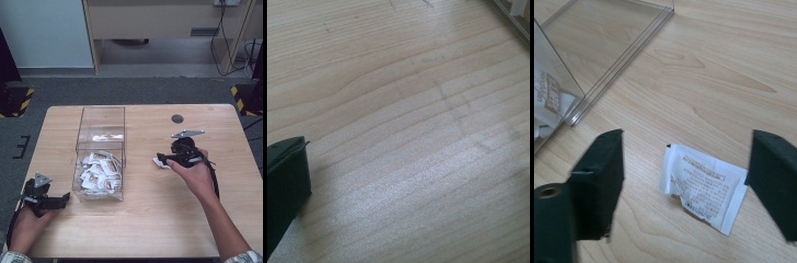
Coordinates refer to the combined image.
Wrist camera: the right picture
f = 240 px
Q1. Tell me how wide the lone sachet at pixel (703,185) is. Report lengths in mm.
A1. ~62 mm.

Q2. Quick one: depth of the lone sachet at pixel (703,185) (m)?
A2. ~0.181 m.

